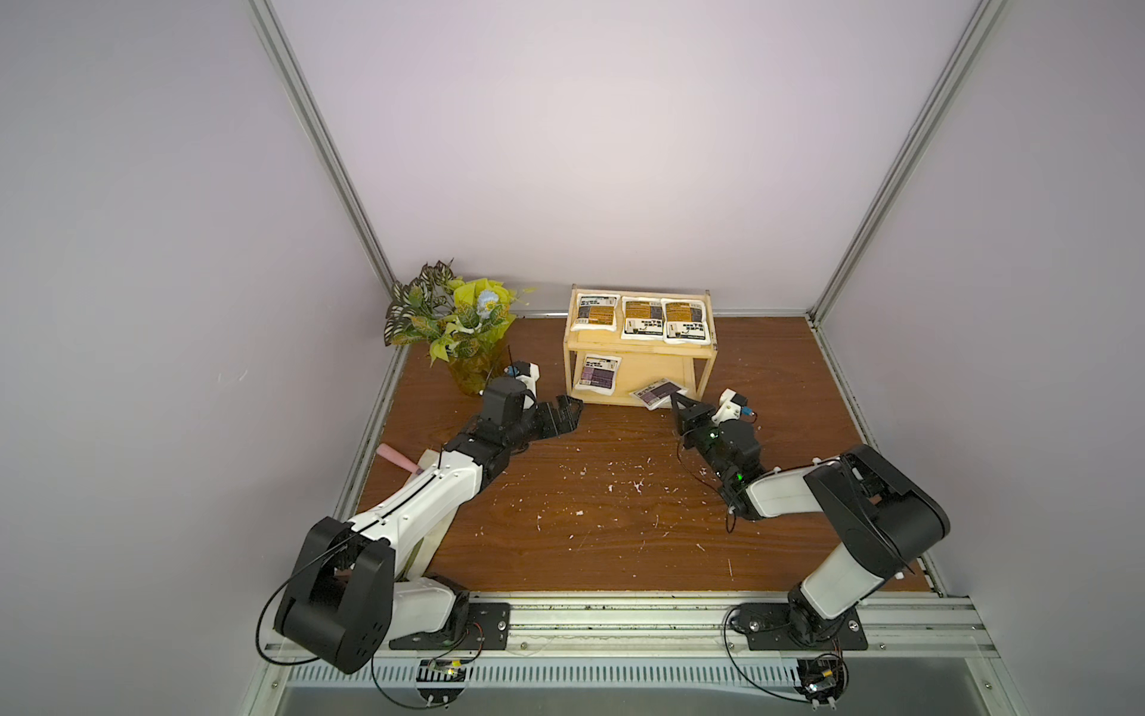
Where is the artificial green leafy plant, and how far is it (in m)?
(435, 308), 1.025 m
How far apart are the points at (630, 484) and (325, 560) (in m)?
0.605
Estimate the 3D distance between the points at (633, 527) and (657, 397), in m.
0.268
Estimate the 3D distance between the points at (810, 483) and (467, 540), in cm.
64.1
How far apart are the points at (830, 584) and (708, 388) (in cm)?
43.2
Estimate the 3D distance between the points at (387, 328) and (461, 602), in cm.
54.2
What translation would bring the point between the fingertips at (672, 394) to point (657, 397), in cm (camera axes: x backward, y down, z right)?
-2.0, 0.8, -2.9
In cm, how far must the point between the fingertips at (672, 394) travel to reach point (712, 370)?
9.6
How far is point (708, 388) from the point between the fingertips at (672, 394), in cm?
9.6
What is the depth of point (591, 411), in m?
1.040
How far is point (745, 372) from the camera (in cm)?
111.6
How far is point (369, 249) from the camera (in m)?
1.068
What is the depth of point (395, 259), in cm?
113.7
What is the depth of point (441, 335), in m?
0.901
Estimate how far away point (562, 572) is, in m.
0.815
